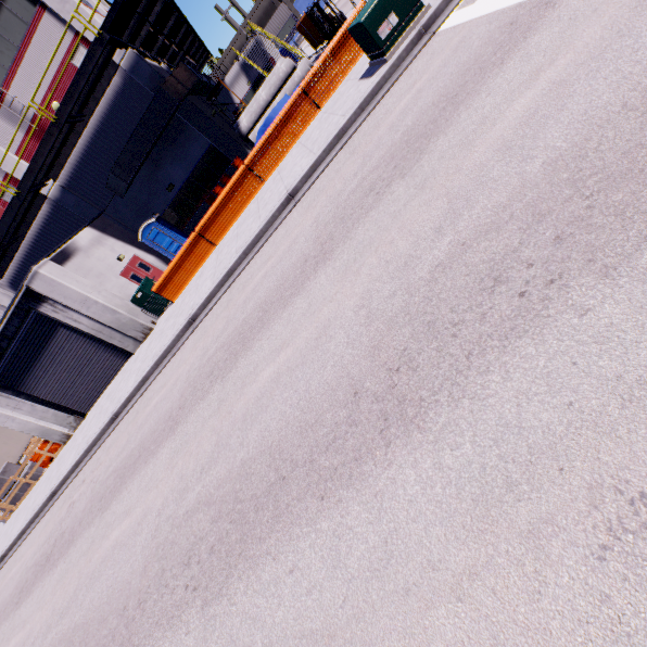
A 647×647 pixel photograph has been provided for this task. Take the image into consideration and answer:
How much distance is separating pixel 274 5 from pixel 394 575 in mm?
99938

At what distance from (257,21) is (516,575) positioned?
327ft

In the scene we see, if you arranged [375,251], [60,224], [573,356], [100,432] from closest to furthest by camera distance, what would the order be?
[573,356] → [375,251] → [100,432] → [60,224]

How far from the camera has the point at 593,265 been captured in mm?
2507

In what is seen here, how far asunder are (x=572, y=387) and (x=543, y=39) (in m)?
4.89

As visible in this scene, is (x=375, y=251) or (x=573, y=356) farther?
(x=375, y=251)

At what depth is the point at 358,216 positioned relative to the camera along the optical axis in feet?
19.8

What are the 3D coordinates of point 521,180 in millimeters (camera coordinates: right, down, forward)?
(2014, -1451, 3487)

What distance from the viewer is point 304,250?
7.21 meters

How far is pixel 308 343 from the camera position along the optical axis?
16.7 feet

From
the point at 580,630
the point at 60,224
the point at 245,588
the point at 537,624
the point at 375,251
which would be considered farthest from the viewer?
the point at 60,224

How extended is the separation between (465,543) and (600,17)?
5.57 m

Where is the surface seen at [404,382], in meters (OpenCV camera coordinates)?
(0.77, 0.56, 3.31)

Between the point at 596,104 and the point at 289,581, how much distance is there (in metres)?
5.27

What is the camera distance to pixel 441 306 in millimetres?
3448

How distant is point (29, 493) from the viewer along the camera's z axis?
1955cm

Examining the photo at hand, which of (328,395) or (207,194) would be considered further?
(207,194)

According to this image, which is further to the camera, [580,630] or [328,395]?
[328,395]

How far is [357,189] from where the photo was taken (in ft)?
22.0

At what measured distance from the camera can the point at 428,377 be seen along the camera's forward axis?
3129 millimetres

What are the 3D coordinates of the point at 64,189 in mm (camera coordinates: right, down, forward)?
(-14226, -7387, 19228)

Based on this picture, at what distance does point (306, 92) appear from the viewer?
12186mm

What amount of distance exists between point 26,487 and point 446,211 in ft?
86.8
